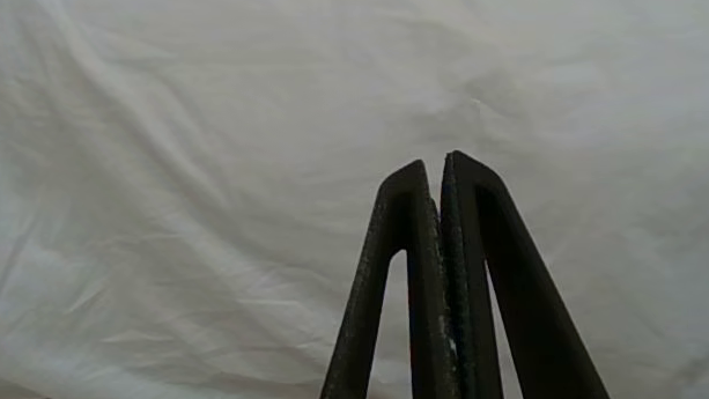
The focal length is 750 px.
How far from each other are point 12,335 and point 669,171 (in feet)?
1.720

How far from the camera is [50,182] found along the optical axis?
1.903ft

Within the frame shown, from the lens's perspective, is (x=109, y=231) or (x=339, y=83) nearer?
(x=339, y=83)

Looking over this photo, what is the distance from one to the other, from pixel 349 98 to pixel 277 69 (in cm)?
5.5

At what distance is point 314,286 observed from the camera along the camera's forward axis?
56.2 cm

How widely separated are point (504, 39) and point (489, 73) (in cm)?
2.6

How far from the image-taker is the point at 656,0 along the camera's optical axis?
1.691 ft

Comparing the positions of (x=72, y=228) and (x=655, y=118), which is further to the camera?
(x=72, y=228)

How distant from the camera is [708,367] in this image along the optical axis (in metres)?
0.571

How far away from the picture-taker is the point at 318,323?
1.880 feet

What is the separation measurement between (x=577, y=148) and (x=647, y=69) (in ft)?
0.232

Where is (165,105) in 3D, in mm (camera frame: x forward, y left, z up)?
(542, 134, 67)

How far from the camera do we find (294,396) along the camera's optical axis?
2.017ft

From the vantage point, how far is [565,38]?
1.697 feet

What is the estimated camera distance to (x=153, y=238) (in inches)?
22.84

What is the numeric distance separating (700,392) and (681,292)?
9.9 centimetres

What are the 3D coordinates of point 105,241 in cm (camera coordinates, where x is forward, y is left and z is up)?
(59.3, 19.5, -3.2)

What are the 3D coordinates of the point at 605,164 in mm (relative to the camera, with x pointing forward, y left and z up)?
(515, -173, 24)

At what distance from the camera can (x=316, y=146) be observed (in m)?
0.533

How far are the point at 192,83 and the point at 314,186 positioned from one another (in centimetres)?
11.3
